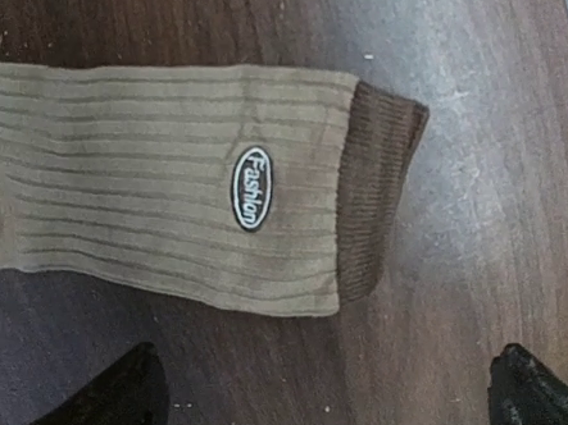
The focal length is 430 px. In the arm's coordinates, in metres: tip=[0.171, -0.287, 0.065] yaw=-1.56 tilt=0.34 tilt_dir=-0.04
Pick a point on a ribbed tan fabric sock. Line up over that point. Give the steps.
Ribbed tan fabric sock: at (237, 187)
Going straight down, the gripper lands at: (325, 282)
Offset right in the picture ≈ -0.030 m
Offset up in the picture ≈ 0.035 m
Picture right, in the arm's axes = (cos(yaw), sin(yaw)) = (cos(-1.56), sin(-1.56)) = (0.011, -1.000)
Picture up, in the arm's axes = (-sin(yaw), cos(yaw)) = (1.000, 0.011)
Move = offset right × picture right + offset up × picture up = -0.030 × (0.011, -1.000) + 0.035 × (1.000, 0.011) = (0.035, 0.030) m
Target = tip + move = (0.171, -0.287) + (0.035, 0.030) = (0.206, -0.257) m
Distance to move = √(0.035² + 0.030²) = 0.046 m
Lined up already (within 0.02 m)? 0.046 ≥ 0.02, so no
